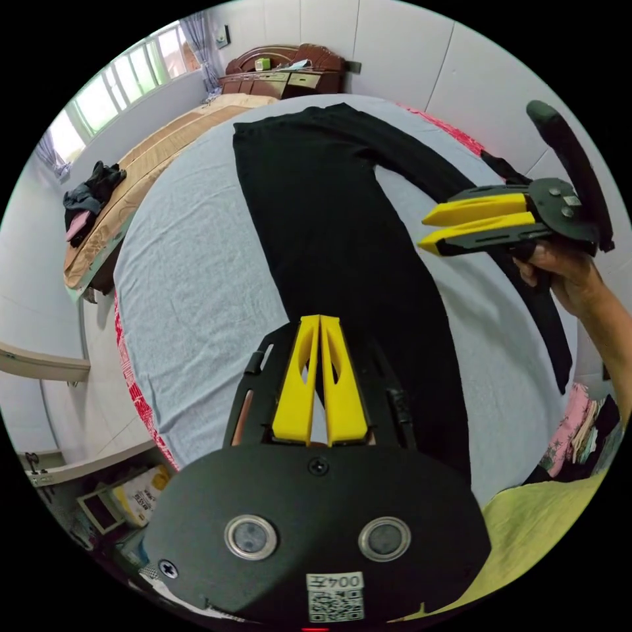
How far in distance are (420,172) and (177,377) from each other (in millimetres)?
597

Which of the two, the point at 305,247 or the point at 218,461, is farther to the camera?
the point at 305,247

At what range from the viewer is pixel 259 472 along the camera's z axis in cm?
4.4

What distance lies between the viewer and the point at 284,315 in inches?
9.39

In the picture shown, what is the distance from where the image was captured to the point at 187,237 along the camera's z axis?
26.2cm

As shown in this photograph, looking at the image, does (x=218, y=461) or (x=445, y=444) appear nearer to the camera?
(x=218, y=461)

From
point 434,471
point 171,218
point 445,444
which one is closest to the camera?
point 434,471

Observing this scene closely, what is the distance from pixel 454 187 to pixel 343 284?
14.86 inches

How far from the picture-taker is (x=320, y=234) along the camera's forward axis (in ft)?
0.83

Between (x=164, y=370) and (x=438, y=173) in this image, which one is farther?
(x=438, y=173)

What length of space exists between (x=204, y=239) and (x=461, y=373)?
0.46 metres

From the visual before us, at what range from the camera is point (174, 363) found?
219 millimetres

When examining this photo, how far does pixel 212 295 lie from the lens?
0.793ft

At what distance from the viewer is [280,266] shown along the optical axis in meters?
0.25

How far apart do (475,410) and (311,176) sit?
1.599ft

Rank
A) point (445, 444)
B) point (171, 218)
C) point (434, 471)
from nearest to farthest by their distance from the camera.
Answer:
point (434, 471) → point (445, 444) → point (171, 218)

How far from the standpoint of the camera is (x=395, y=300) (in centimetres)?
23.6

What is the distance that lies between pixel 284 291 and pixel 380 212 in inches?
7.80

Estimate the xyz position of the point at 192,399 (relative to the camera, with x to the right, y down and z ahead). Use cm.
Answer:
(-17.7, 10.8, 21.1)

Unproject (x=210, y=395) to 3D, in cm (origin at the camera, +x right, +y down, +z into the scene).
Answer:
(-14.7, 10.0, 21.3)

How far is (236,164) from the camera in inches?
11.89

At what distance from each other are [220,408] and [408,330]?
0.27 meters

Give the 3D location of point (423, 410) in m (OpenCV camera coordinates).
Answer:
(0.141, 0.120, 0.211)
